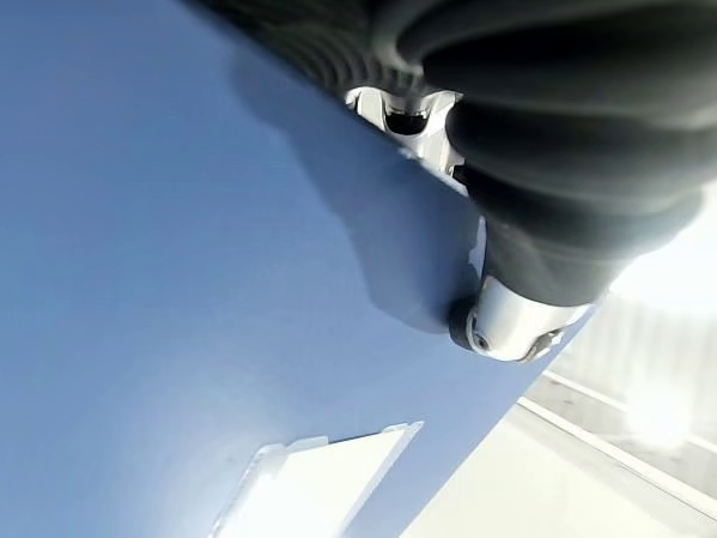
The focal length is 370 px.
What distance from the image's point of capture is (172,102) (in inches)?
2.63

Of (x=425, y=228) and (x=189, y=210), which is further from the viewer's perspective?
(x=425, y=228)

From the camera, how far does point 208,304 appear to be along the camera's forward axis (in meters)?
0.086

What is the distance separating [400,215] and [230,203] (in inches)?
1.67

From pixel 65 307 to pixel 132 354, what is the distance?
0.66 inches

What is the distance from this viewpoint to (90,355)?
0.263ft

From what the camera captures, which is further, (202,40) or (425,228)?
(425,228)

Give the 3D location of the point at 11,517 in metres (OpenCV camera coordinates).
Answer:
(-0.083, 0.060, 0.088)

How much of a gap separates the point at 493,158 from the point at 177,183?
0.061 meters

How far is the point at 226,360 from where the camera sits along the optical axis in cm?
9.6

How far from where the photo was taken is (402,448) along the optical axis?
0.516ft

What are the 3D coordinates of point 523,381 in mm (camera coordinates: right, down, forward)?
(79, 54, 176)

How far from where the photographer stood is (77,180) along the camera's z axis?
0.066m

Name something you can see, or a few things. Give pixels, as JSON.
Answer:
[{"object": "pale label", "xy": [304, 493]}, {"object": "blue cover", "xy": [160, 283]}]

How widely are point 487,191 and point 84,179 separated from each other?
0.252 feet

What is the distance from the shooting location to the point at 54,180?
6.4 centimetres

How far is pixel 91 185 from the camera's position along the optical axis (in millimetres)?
67

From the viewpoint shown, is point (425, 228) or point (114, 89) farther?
point (425, 228)
